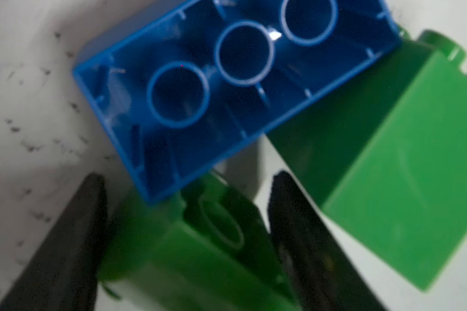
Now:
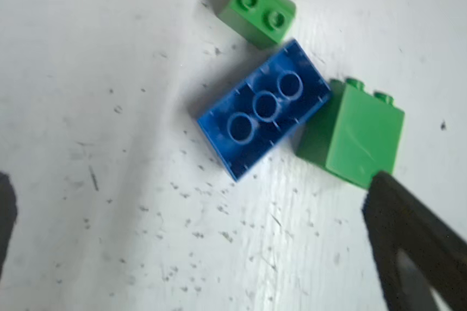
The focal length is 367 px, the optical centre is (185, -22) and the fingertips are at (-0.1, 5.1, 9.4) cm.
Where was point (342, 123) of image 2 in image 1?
[393, 127]
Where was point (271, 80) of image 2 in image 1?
out of view
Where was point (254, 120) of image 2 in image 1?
[212, 79]
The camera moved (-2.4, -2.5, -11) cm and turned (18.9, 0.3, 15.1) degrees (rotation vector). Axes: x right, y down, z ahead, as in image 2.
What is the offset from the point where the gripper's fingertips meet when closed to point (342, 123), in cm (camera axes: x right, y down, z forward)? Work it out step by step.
In image 1: (393, 127)
Lens distortion: small
With the camera's turn undone = (393, 127) rotated by (-18.9, -0.3, -15.1) degrees = (485, 216)
Parallax in x = 485 - 342 = 143 px
Pixels from centre = 485 - 185 = 300 px
Depth = (focal length · move right - pixels from centre · move ahead) / parallax = (367 · (-2.4) - 300 · (-11)) / 143 = (-880.8 - (-3300)) / 143 = 2419.2 / 143 = 16.9 cm
Right of the camera ≈ 7.2 cm
Down from the camera ≈ 6.2 cm
Offset = (right, down, depth) - fingertips = (7.2, 6.2, 16.9) - (-0.1, 5.1, 9.4) = (7.3, 1.1, 7.5) cm
Would closing now pinch that exact spot? no
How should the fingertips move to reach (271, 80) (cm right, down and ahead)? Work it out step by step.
In image 1: out of view, so can't triangulate
Depth ≈ 18.6 cm
Right of the camera ≈ 4.3 cm
Down from the camera ≈ 4.8 cm
Offset = (right, down, depth) - fingertips = (4.3, 4.8, 18.6) - (-0.1, 5.1, 9.4) = (4.4, -0.3, 9.2) cm
Would closing now pinch that exact spot? no
